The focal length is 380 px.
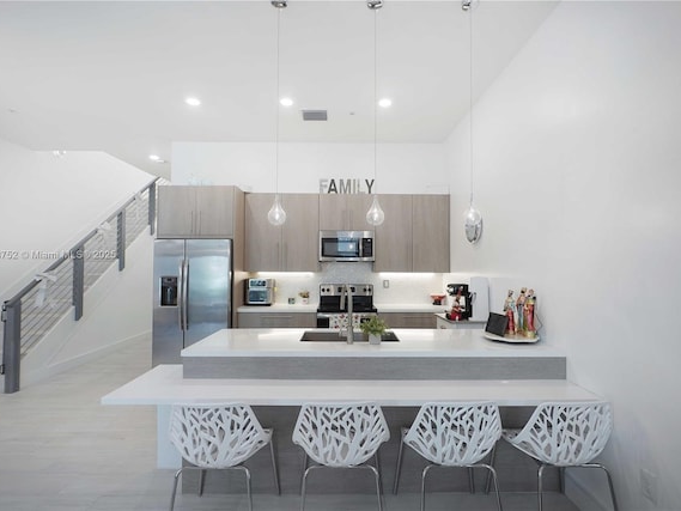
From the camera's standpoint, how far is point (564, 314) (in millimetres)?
2503

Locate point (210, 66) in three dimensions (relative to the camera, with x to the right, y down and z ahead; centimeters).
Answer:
(-114, -165, 331)

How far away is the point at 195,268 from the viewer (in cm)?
449

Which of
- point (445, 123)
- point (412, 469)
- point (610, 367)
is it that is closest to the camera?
point (610, 367)

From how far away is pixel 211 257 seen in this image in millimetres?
4496

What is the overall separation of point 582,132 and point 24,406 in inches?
215

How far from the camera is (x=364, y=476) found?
2.45 m

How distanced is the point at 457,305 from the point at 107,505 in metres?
3.16

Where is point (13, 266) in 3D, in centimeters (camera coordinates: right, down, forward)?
(-452, 15, 528)

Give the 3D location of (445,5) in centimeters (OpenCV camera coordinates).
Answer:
(71, -168, 252)

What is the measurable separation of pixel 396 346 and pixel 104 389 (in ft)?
12.2

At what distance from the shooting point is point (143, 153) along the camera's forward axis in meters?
5.73

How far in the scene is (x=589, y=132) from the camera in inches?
88.0

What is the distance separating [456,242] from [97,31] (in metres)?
4.12

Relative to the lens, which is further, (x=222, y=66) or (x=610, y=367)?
(x=222, y=66)

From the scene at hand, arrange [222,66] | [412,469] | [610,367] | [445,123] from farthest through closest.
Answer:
[445,123]
[222,66]
[412,469]
[610,367]

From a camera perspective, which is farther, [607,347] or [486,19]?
[486,19]

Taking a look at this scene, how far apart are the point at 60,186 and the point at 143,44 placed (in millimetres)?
4317

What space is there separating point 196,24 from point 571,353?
346 cm

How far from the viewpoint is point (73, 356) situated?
17.4 feet

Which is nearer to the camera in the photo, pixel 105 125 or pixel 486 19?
pixel 486 19

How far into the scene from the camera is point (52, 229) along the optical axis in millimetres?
5975

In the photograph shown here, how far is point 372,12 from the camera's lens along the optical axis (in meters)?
2.60
